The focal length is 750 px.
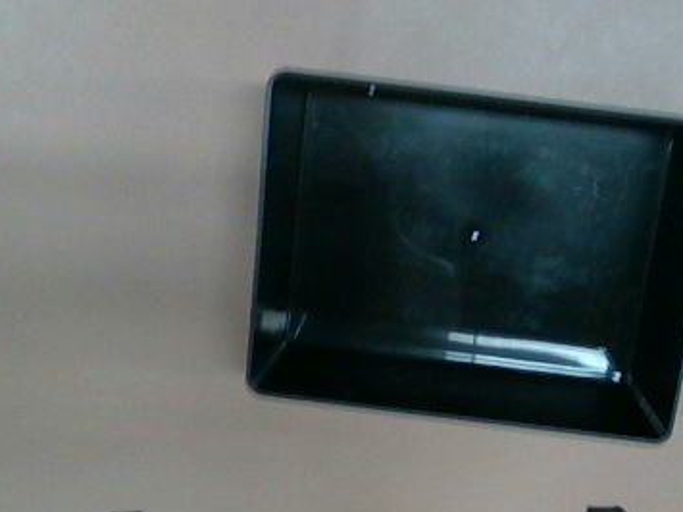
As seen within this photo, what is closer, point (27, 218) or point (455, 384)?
point (455, 384)

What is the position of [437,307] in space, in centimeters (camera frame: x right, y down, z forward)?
(8.4, 4.4, 63.8)

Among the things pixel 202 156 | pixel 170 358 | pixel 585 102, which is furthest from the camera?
pixel 170 358

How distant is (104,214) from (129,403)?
0.573 feet

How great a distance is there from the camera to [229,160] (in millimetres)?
641

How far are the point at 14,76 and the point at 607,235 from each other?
0.514 metres

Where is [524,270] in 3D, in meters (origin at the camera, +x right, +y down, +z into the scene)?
(0.155, 0.012, 0.619)

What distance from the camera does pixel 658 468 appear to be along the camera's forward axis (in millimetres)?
640

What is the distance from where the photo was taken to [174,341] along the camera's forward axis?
0.684 metres

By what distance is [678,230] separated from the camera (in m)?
0.557

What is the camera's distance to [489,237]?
0.618 metres

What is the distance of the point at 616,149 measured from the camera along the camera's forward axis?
23.00 inches

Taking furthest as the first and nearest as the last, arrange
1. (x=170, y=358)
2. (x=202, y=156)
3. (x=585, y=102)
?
(x=170, y=358), (x=202, y=156), (x=585, y=102)

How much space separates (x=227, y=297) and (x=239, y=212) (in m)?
0.077

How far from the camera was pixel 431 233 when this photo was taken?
625 mm

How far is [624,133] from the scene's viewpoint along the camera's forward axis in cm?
57.9

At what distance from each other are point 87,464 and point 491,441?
37.7cm

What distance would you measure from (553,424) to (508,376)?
7.4cm

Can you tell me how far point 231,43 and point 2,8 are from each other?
19.4 cm

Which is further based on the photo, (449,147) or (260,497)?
(260,497)

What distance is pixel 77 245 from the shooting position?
67.6cm

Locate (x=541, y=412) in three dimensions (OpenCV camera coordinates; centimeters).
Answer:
(15.6, 12.2, 57.0)
